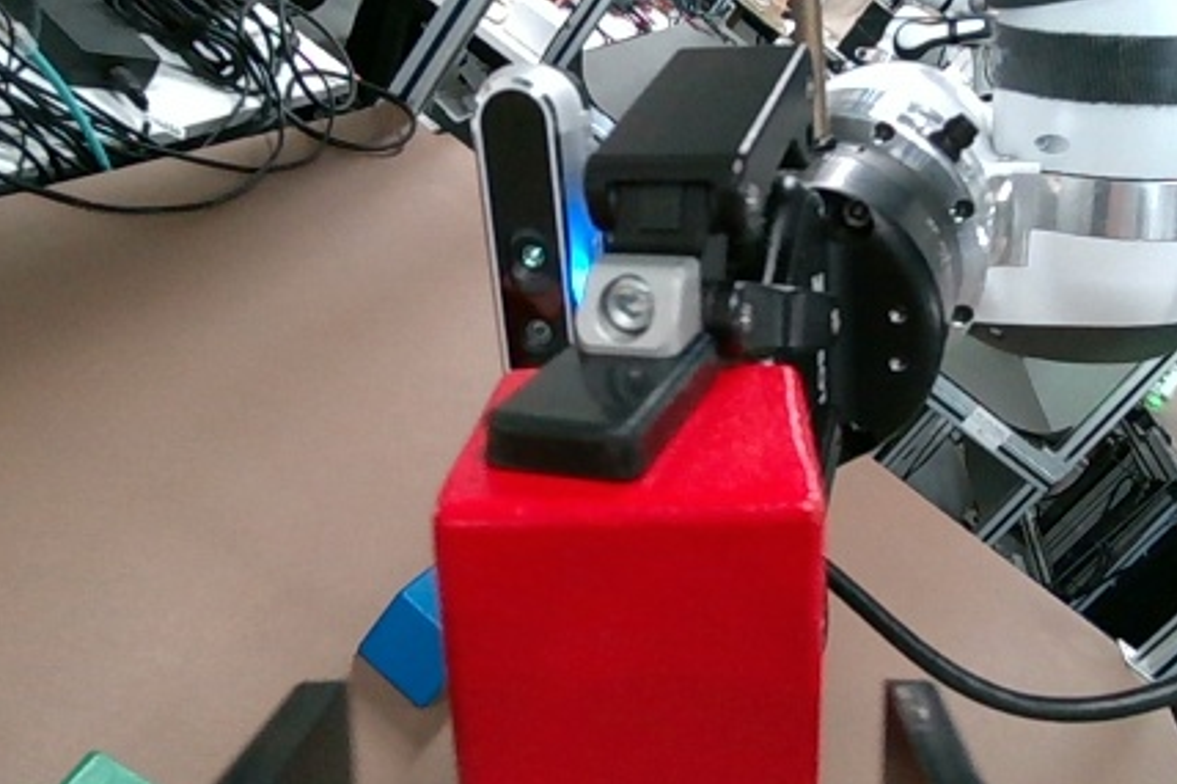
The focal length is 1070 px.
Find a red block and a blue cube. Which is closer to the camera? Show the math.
Red block: pixel (631, 625), depth ≈ 15.2 cm
Blue cube: pixel (405, 645), depth ≈ 58.8 cm
Compare the depths: 15.2 < 58.8
Closer: red block
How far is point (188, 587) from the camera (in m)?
0.562
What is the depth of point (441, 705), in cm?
60.6
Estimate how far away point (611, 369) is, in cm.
17.1
